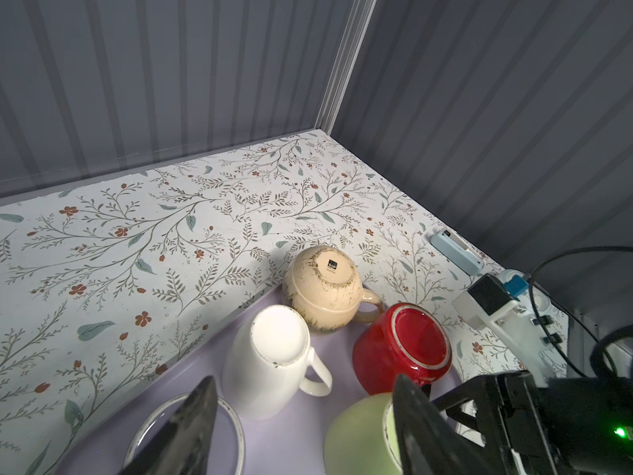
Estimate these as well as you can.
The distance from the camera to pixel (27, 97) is 12.4 in.
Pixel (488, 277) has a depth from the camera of 10.4 in.
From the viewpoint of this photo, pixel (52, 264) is 11.8 in away.
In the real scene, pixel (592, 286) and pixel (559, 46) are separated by 16.8 in, point to point.
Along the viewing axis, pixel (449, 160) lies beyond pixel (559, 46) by 6.7 in.
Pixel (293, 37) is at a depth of 21.8 in.
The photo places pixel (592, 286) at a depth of 22.0 in.
